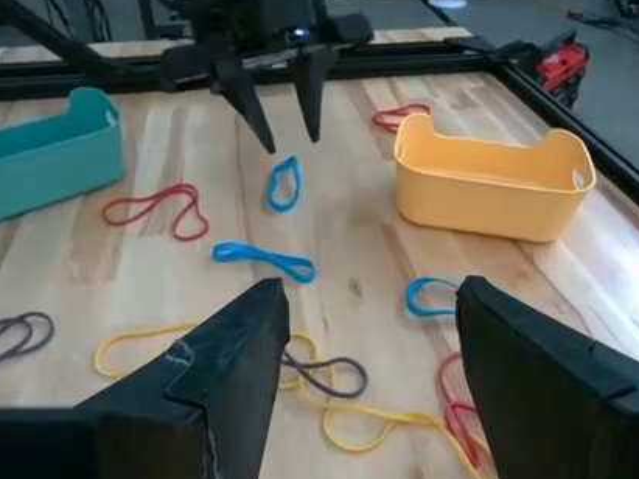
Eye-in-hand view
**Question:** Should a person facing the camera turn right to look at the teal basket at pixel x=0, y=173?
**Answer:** Yes

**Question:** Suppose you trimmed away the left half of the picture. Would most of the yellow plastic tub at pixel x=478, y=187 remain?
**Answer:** Yes

